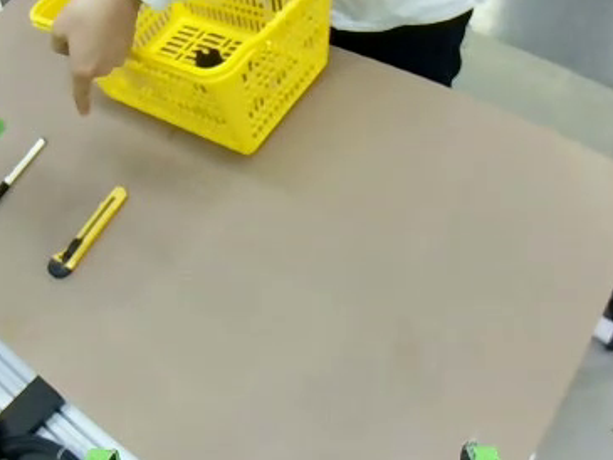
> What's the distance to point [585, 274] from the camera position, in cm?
about 62.8 centimeters
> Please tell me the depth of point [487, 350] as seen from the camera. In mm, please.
about 604 millimeters
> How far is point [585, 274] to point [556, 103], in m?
about 1.466 meters
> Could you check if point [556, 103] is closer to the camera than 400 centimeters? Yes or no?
yes
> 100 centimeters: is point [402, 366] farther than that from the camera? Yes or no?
no
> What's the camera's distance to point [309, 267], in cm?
about 68.2 centimeters
